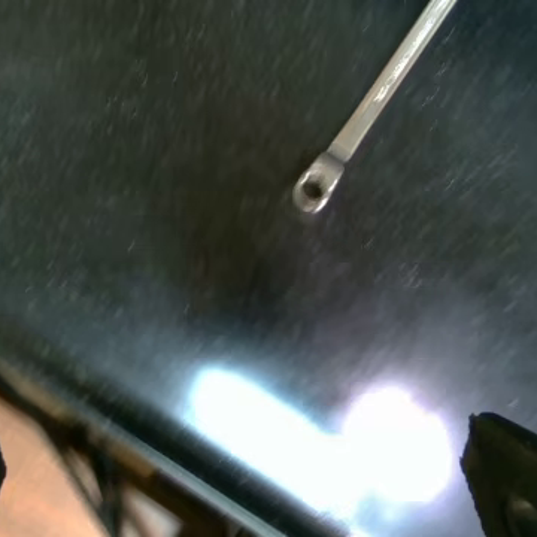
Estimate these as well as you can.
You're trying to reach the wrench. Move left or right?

right

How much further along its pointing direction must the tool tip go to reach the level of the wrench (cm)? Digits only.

17.5

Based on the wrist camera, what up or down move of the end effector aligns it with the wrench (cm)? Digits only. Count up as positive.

0.5

